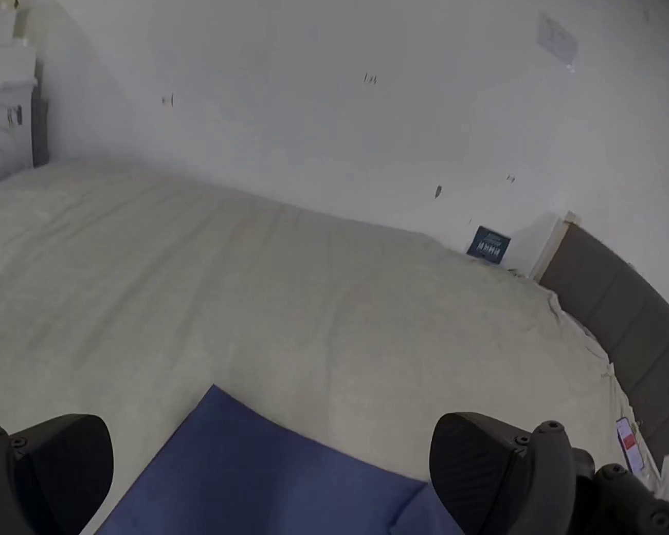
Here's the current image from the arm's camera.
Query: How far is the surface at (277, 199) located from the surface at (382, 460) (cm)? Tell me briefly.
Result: It's about 85.5 cm.
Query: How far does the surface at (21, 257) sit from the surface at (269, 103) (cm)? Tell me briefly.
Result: Roughly 79.7 cm in a straight line.
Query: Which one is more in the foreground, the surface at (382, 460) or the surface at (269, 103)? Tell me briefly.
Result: That's the surface at (382, 460).
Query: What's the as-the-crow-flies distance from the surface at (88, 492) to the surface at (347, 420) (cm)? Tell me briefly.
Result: ~31.3 cm
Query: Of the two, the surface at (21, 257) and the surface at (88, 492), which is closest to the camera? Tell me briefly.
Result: That would be the surface at (88, 492).
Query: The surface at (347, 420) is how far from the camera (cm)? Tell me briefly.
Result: 32.1 cm.
